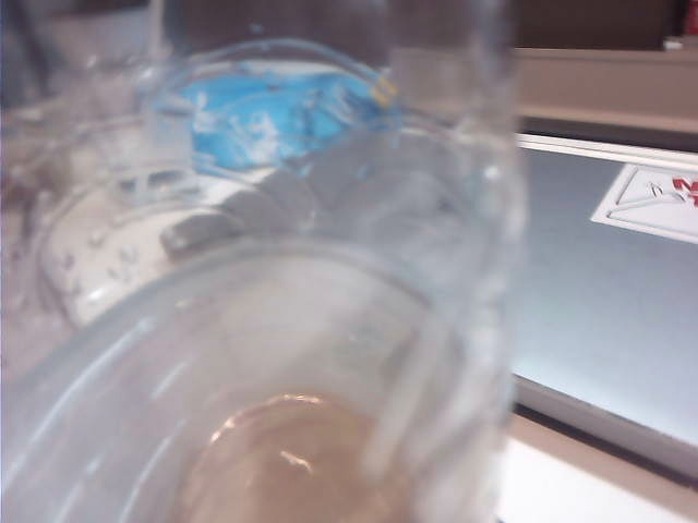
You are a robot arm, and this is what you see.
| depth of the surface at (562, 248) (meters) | 0.259 |
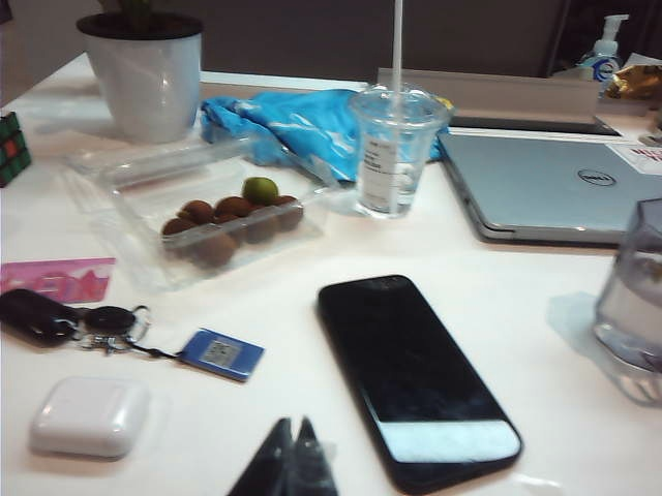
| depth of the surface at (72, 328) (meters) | 0.316 |
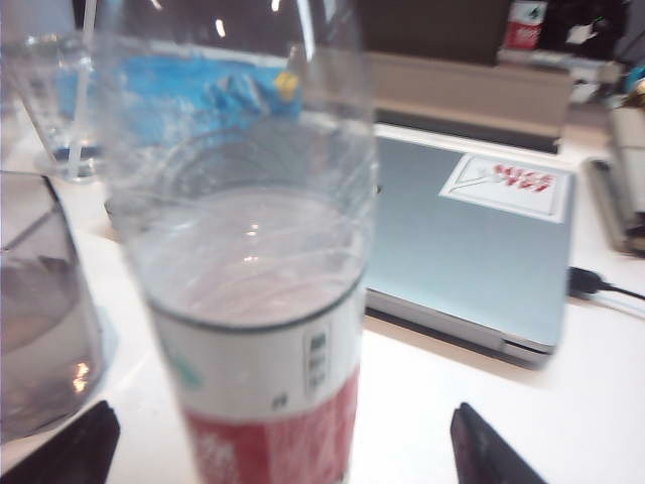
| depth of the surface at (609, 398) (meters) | 0.238 |
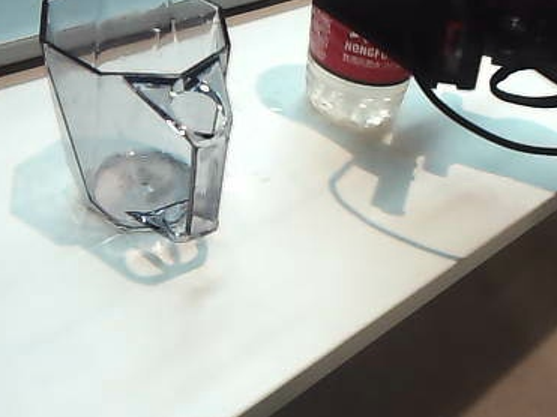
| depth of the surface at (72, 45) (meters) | 0.322 |
